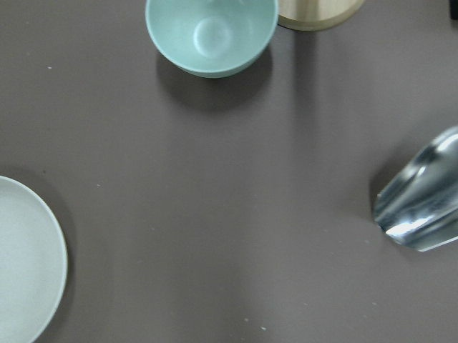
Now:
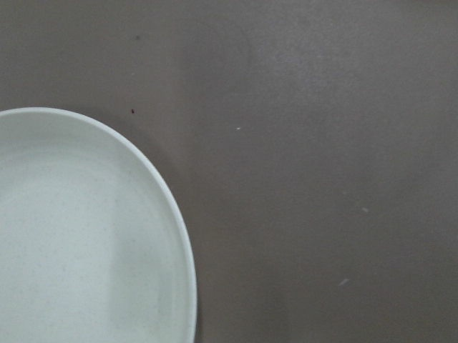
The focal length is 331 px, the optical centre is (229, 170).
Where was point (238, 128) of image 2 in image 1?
[101, 187]
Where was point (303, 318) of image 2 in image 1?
[123, 278]
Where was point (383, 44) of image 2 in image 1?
[173, 149]
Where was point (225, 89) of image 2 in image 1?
[97, 166]
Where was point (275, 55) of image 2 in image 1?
[123, 150]
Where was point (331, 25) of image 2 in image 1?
[151, 136]
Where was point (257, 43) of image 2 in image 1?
[114, 142]
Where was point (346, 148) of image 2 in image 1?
[150, 201]
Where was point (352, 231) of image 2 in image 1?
[148, 240]
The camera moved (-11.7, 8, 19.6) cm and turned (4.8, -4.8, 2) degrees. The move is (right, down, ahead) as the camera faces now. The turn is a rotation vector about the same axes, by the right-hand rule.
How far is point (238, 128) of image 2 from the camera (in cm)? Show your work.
Match in image 1: (101, 187)
Lens distortion: small
With the camera's turn undone = (101, 187) rotated by (-4.8, 4.8, -2) degrees = (132, 218)
Disparity in x = 132 - 238 = -106 px
Pixels from centre = 132 - 229 = -97 px
Depth = (focal length × move right - pixels from centre × move ahead) / disparity = (331 × (-11.7) - (-97) × 19.6) / (-106) = (-3872.7 - (-1901.2)) / (-106) = -1971.5 / (-106) = 18.6 cm
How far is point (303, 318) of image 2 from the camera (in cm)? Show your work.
Match in image 1: (123, 278)
Lens distortion: small
With the camera's turn undone = (123, 278) rotated by (-4.8, 4.8, -2) degrees = (154, 310)
Disparity in x = 154 - 303 = -149 px
Pixels from centre = 154 - 229 = -75 px
Depth = (focal length × move right - pixels from centre × move ahead) / disparity = (331 × (-11.7) - (-75) × 19.6) / (-149) = (-3872.7 - (-1470)) / (-149) = -2402.7 / (-149) = 16.1 cm
